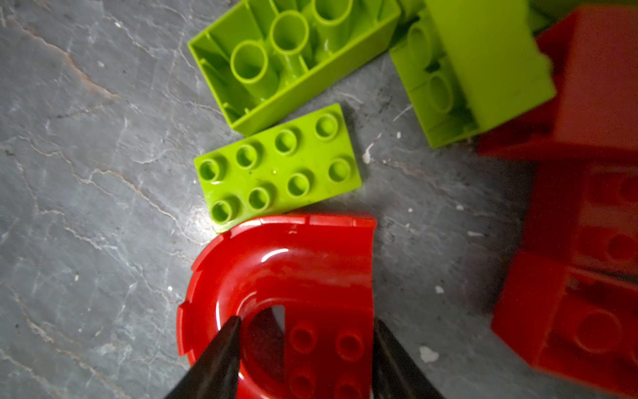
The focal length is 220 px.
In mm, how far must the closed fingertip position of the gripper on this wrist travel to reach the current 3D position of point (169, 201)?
82

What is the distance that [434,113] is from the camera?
0.277ft

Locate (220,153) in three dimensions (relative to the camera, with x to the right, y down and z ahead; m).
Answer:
(-0.035, -0.017, 0.092)

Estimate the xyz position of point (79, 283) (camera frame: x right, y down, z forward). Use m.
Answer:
(-0.117, 0.041, 0.115)

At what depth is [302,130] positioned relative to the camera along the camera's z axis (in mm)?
85

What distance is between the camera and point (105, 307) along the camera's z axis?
114mm

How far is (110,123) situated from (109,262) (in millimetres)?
64

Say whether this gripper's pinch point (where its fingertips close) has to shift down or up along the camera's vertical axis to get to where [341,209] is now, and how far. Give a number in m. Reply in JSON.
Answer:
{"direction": "up", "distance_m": 0.046}

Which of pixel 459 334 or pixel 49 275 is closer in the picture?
pixel 459 334

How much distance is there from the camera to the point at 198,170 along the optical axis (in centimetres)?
8.9

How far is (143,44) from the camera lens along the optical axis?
0.103 meters

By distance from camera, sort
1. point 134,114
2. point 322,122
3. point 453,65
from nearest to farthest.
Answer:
point 453,65, point 322,122, point 134,114

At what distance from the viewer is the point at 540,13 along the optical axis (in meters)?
0.074

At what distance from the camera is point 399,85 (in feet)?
0.297

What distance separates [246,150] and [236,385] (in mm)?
79

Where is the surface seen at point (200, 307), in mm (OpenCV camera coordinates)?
(-42, 40, 89)

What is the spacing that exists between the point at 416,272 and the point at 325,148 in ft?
0.204

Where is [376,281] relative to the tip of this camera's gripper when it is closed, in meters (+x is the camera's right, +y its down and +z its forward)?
(0.031, -0.017, 0.002)

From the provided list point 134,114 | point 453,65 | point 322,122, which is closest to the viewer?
point 453,65

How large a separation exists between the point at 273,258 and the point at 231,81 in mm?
65

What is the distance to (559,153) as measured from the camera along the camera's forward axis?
6.8 cm

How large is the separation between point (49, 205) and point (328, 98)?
149mm

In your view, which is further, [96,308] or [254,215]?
[96,308]

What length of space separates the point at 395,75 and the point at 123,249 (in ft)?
0.479

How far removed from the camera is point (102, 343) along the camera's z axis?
0.380 ft

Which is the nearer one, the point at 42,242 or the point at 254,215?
the point at 254,215

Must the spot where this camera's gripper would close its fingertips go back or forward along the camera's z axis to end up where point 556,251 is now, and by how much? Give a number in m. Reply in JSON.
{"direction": "back", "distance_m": 0.022}
